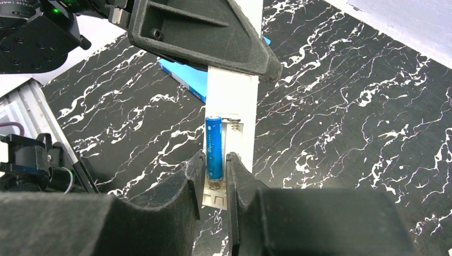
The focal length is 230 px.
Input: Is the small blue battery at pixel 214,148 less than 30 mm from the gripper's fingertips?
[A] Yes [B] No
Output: A
